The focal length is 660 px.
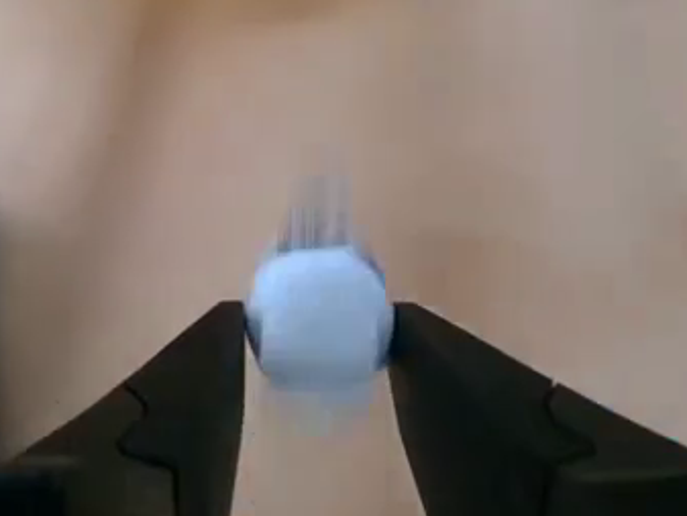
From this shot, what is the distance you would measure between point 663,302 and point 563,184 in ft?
0.170

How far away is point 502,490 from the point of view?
0.072m

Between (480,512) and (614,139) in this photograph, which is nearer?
(480,512)

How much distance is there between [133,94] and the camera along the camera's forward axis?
28.5cm

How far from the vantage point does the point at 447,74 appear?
275 mm

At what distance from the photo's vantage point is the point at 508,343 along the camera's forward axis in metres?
0.222

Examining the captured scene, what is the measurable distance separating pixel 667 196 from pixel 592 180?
2.5cm

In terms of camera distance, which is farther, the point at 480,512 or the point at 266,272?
the point at 266,272

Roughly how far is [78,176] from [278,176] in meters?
0.087

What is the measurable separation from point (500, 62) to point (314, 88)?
0.250 ft

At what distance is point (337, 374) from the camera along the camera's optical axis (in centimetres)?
10.3

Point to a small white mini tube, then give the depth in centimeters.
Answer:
[319,317], 10.2 centimeters

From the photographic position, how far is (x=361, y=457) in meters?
0.209

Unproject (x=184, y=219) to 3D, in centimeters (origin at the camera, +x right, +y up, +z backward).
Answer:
(-6.3, 1.5, -25.3)

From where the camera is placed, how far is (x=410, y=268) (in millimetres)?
237

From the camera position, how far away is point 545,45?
10.91 inches

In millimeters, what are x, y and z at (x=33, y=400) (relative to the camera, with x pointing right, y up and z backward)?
(-110, -51, -224)
